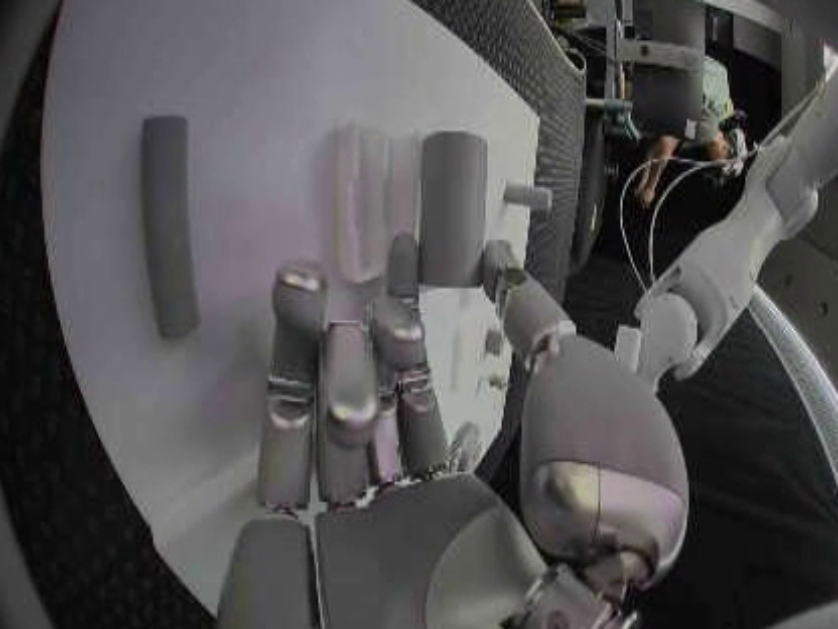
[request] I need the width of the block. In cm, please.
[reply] Approx. 3.1 cm.
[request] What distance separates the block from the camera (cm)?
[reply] Approx. 12.6 cm.
